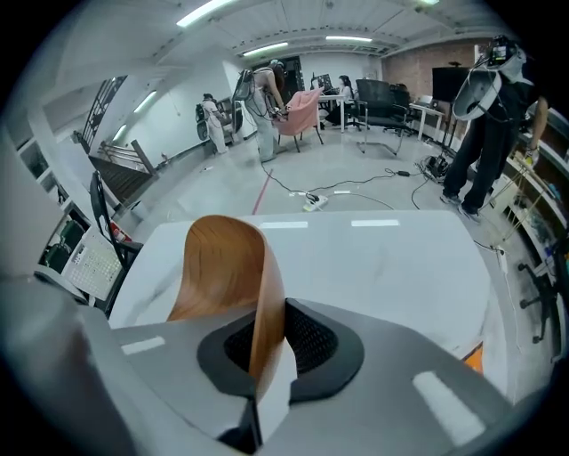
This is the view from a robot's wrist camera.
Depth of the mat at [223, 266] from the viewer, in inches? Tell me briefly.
From the viewpoint of this photo, the mat at [223, 266] is 7.1 in away.
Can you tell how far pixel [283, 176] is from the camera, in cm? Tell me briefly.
The depth of pixel [283, 176] is 134.7 cm.
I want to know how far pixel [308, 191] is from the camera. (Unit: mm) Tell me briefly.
In this image, the depth of pixel [308, 191] is roughly 1095 mm.
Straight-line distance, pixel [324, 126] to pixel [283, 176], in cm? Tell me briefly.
In the real scene, pixel [324, 126] and pixel [283, 176] are separated by 260.8 cm, point to point.
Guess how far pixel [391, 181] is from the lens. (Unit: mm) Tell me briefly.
The camera is separated from pixel [391, 181] by 999 mm.
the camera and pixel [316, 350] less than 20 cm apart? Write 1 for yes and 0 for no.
1
